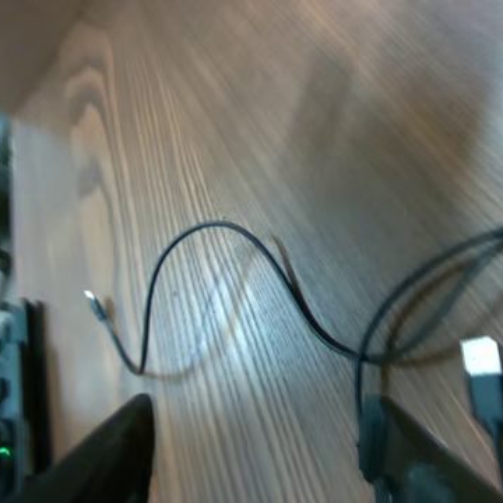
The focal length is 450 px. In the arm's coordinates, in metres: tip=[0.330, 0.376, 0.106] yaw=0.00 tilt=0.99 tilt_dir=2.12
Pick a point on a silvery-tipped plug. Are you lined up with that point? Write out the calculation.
Silvery-tipped plug: pixel (482, 370)
Spot straight below the gripper: (444, 420)
Error right in the image ≈ 0.018 m
Error up in the image ≈ 0.018 m
Image right, in the arm's axes = (cos(yaw), sin(yaw)) = (cos(0.00), sin(0.00)) = (1.000, 0.000)
Image up, in the arm's axes = (-sin(yaw), cos(yaw)) = (0.000, 1.000)
Move = error right × image right + error up × image up = 0.018 × (1.000, 0.000) + 0.018 × (0.000, 1.000) = (0.018, 0.018) m
Goal = tip + move = (0.330, 0.376) + (0.018, 0.018) = (0.348, 0.394) m
Distance to move = √(0.018² + 0.018²) = 0.025 m
Lined up (within 0.02 m)? 0.025 ≥ 0.02, so no
